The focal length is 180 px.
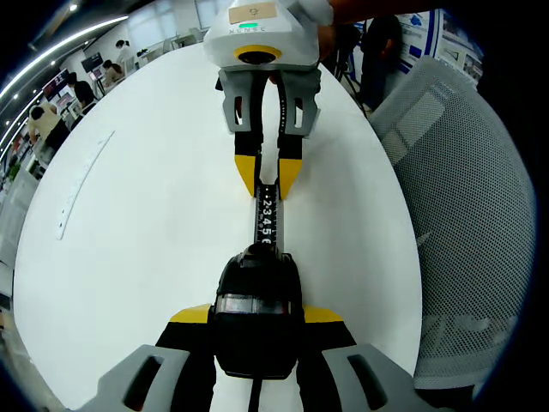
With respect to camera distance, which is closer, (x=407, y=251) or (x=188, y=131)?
(x=407, y=251)

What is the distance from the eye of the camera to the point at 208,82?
1.243ft

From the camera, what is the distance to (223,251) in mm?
175

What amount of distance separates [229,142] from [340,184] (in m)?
0.164

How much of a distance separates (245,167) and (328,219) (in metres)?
0.099

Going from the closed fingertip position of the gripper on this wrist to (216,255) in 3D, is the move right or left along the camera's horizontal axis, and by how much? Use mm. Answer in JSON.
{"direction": "left", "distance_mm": 53}

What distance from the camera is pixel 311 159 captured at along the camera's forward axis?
0.712ft

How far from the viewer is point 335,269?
0.158 meters

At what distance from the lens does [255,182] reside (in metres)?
0.185

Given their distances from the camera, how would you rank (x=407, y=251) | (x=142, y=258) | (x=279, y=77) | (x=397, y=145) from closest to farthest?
(x=279, y=77), (x=407, y=251), (x=142, y=258), (x=397, y=145)

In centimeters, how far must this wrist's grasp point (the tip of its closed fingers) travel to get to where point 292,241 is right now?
7.2

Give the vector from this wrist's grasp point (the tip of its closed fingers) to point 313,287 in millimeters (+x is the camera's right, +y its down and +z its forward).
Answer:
(40, 5, 38)

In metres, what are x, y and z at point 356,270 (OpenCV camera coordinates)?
(0.087, 0.051, 0.155)

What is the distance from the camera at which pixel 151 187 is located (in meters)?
0.224

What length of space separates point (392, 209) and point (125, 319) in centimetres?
34.8

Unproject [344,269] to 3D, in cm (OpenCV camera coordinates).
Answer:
(7.5, 5.0, 15.7)

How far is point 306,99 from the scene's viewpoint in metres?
0.125

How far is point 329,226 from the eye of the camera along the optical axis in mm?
177

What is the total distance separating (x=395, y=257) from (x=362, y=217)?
59 mm

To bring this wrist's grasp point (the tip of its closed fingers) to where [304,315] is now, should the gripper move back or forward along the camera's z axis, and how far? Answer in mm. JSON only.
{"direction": "back", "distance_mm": 31}

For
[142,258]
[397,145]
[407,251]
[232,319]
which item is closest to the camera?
[232,319]

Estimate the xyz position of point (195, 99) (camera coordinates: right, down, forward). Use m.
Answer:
(-0.163, -0.271, 0.332)

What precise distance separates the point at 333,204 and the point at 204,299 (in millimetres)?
164

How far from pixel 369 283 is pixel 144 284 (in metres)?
0.240

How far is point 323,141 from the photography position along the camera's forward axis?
0.757 feet

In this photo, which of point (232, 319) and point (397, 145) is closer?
point (232, 319)
